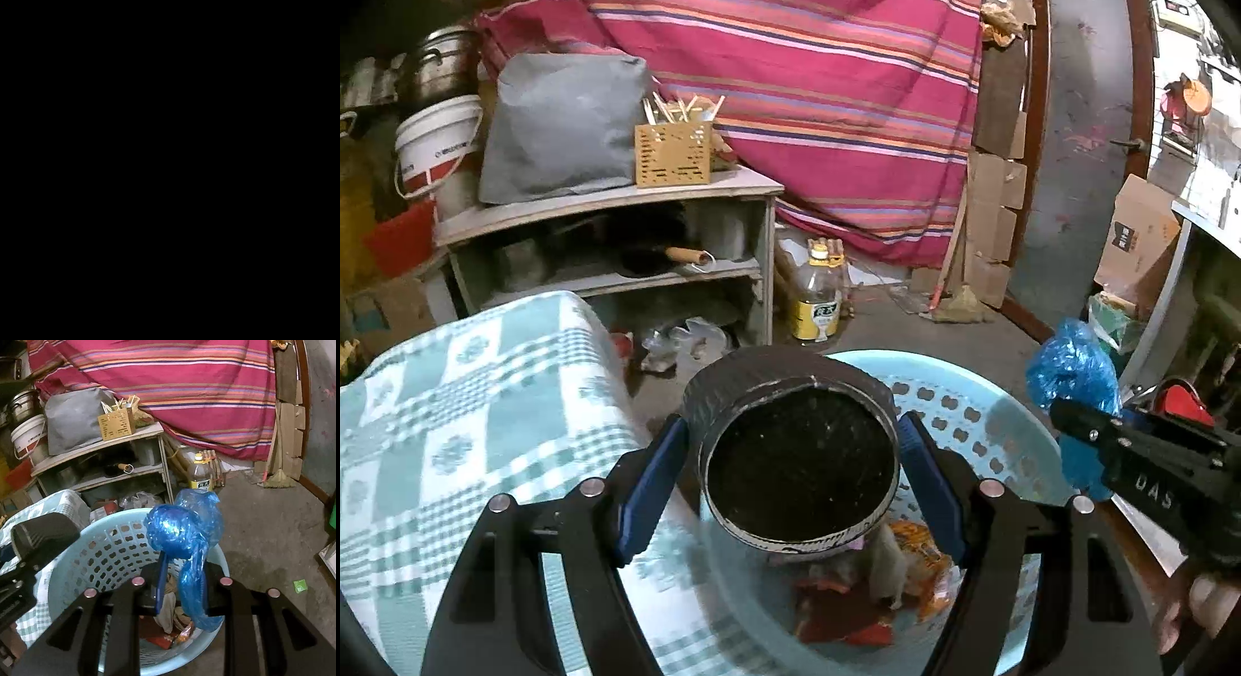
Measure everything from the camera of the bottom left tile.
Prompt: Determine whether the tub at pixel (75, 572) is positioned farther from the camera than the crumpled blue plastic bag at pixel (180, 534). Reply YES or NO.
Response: YES.

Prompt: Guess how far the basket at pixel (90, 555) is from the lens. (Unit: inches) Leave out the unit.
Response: 10.0

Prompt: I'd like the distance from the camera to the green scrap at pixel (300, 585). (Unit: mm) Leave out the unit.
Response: 488

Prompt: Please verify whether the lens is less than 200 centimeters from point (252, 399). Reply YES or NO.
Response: YES.

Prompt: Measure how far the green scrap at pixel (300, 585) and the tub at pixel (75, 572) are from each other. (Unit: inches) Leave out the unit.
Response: 34.1

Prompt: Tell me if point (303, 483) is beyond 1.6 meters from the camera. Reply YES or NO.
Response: NO.

